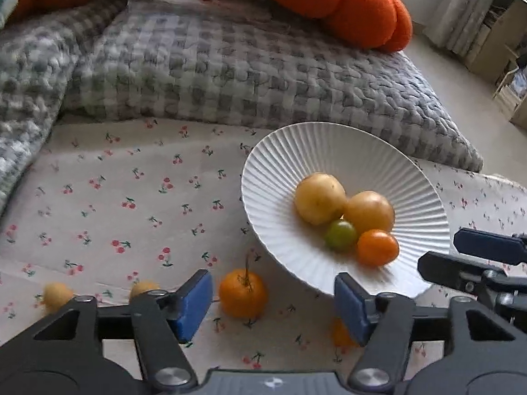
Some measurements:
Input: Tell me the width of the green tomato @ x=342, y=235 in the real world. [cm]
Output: 2.8 centimetres
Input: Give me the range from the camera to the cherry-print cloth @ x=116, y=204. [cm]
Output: 29.4 centimetres
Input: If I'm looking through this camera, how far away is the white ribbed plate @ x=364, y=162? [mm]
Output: 369 millimetres
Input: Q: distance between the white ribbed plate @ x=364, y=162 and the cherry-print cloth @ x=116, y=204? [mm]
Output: 266 millimetres
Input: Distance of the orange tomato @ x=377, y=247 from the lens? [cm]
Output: 27.7 centimetres
